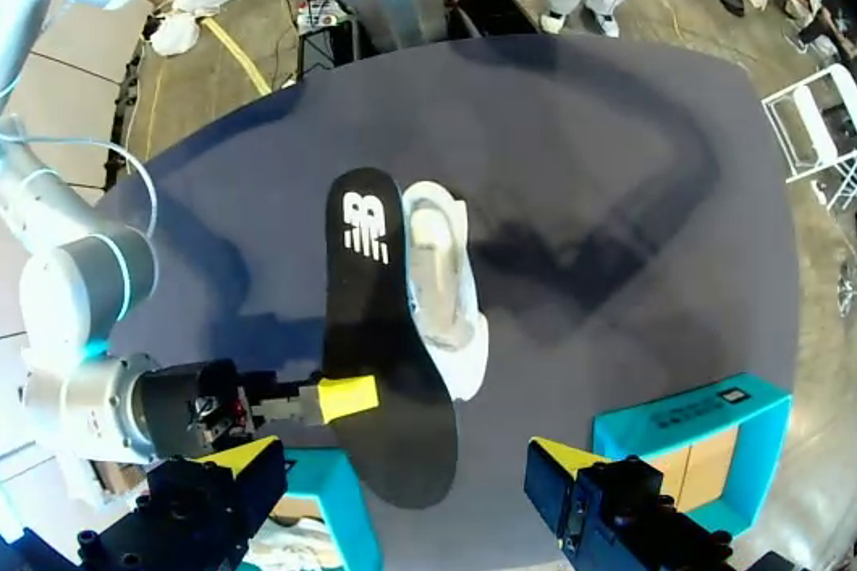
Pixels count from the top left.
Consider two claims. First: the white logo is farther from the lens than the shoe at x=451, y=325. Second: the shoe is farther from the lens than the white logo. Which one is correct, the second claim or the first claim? the second claim
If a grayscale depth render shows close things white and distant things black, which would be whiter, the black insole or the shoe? the black insole
